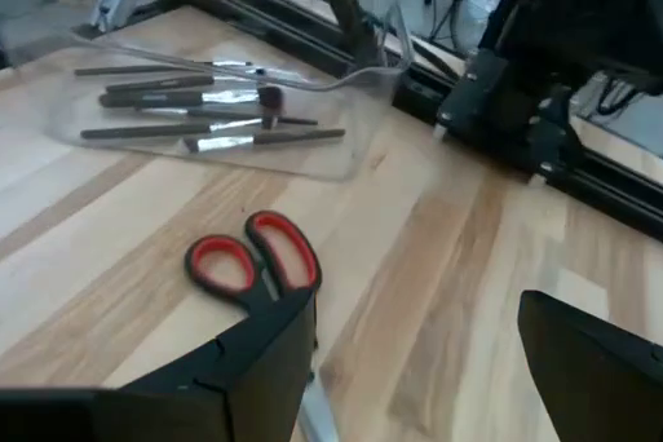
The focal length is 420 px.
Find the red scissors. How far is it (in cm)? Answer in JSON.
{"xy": [248, 296], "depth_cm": 24.6}
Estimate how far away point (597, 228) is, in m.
0.40
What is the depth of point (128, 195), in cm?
27.8
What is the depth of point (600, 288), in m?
0.35
